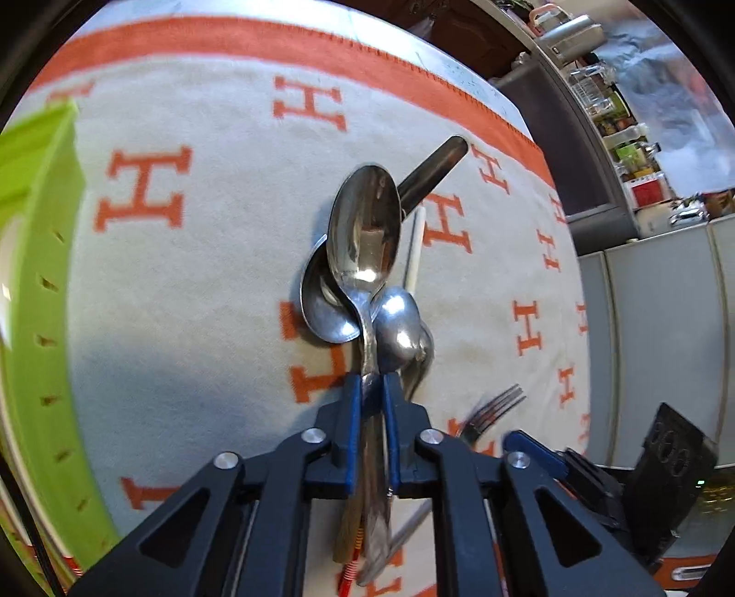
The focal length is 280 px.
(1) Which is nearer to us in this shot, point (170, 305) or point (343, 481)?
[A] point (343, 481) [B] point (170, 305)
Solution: [A] point (343, 481)
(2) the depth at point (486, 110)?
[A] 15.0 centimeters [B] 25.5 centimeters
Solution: [B] 25.5 centimeters
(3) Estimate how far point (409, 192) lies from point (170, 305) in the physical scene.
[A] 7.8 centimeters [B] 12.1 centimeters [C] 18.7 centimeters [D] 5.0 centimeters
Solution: [B] 12.1 centimeters
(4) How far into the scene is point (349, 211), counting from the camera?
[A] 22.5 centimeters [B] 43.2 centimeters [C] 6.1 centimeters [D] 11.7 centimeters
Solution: [D] 11.7 centimeters
